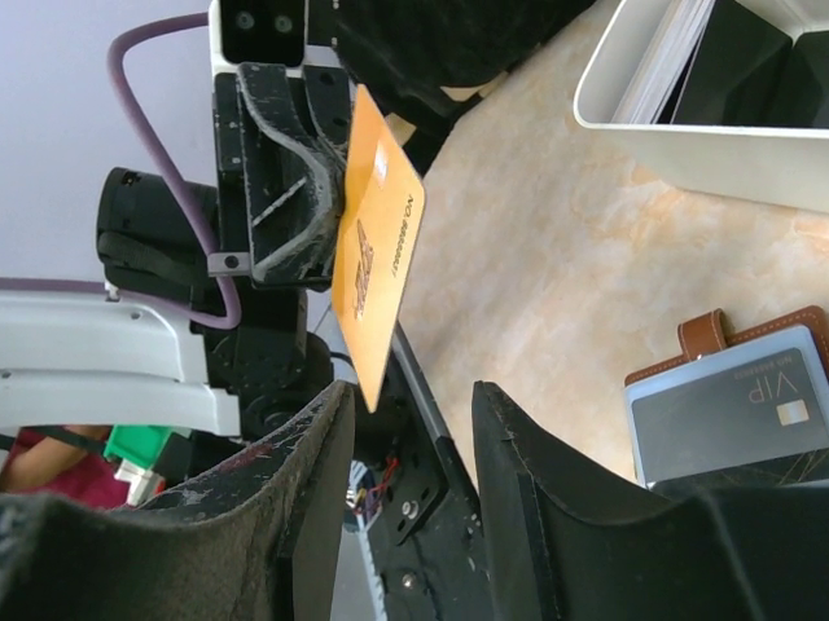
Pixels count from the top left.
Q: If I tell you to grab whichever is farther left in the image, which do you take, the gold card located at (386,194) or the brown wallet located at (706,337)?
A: The gold card.
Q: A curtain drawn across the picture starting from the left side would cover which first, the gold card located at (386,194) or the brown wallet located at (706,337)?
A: The gold card.
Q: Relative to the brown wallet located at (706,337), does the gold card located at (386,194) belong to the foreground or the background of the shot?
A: The foreground.
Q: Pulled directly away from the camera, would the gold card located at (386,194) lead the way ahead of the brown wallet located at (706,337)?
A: No.
